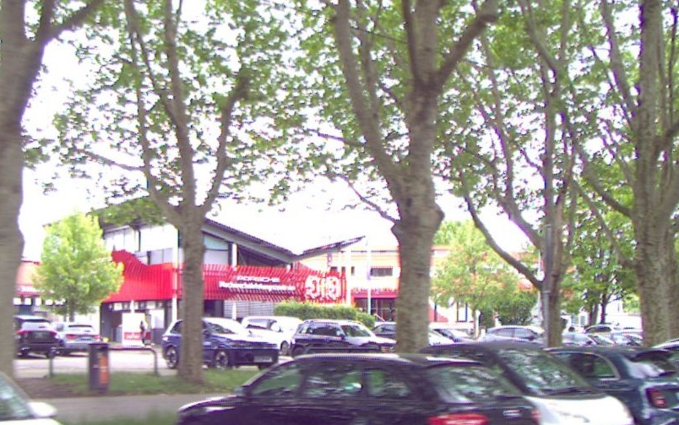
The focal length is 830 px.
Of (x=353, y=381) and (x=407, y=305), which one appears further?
(x=407, y=305)

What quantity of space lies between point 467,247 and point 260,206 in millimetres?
35023

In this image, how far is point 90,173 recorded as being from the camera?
26.5 meters

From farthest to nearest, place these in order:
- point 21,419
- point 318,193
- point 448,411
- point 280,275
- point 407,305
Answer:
point 280,275 > point 318,193 > point 407,305 > point 448,411 > point 21,419

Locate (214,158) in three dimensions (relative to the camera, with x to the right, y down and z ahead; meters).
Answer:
(-3.05, -1.27, 20.29)

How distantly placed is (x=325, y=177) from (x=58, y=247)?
616 inches

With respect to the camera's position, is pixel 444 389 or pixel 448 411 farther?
pixel 444 389

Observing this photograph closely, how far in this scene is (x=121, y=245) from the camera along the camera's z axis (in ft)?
163

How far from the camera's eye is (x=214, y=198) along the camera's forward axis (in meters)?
24.2

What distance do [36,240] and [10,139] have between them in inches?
1214

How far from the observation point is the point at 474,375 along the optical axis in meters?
8.73

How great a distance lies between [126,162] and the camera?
2215cm

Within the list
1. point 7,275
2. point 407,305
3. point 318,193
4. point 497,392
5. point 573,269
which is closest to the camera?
point 497,392

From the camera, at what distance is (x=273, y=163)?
29.5 metres

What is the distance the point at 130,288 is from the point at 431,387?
141 feet

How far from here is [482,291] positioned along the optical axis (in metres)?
57.5

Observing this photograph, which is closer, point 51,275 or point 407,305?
point 407,305

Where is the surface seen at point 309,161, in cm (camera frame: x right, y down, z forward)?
(-114, -171, 3023)

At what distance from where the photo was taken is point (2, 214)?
976 centimetres

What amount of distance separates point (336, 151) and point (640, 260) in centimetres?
1444

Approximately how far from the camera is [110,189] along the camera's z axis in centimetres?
2563

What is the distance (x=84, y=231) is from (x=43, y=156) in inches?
500

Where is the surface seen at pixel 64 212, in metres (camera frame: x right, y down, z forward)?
(-13.43, -0.16, 39.61)
